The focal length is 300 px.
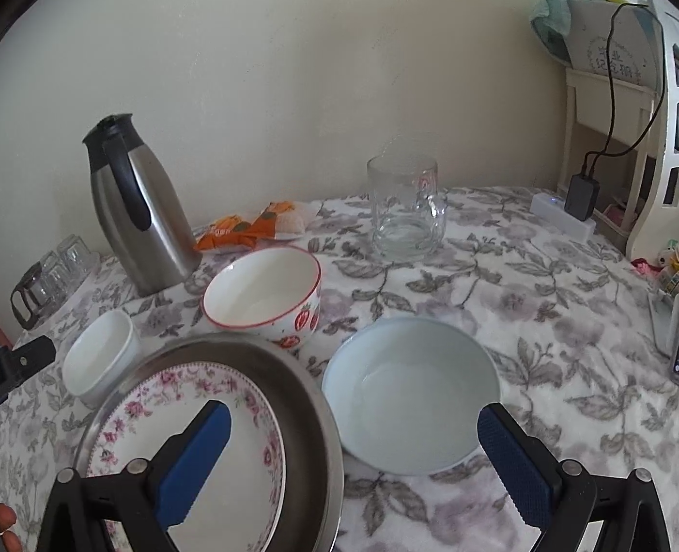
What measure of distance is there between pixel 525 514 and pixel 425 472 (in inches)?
3.24

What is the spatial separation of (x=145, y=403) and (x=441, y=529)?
0.808 ft

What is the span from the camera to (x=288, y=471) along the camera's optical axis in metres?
0.13

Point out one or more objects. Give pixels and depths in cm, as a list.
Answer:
- pale blue bowl [412, 393]: 19.5 cm

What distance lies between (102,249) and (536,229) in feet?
2.99

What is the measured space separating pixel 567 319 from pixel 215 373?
33.3 cm

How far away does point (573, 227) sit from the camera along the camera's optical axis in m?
0.35

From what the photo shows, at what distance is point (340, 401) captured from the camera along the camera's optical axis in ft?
0.60

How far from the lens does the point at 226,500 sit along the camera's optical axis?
0.14m

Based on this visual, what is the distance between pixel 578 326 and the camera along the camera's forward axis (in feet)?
0.75

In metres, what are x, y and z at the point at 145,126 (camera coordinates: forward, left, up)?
(0.440, 0.380, 0.309)

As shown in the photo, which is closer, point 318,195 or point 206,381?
point 206,381

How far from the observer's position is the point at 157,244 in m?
0.36

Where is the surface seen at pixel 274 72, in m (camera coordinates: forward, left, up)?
(0.420, 0.114, 0.357)

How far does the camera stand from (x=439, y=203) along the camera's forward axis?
0.933 feet

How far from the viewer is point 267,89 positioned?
1.436ft

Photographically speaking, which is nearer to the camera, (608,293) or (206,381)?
(206,381)

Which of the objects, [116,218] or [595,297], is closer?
[595,297]
